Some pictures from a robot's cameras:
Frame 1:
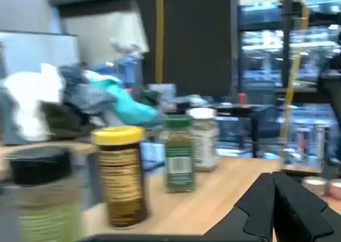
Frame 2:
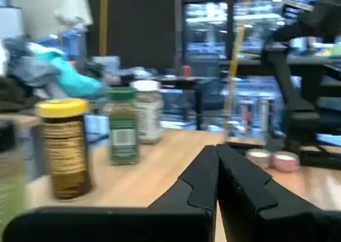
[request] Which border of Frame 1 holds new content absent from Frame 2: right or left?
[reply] Left.
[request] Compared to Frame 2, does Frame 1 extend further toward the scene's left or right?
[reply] Left.
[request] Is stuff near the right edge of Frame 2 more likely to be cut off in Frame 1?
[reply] Yes.
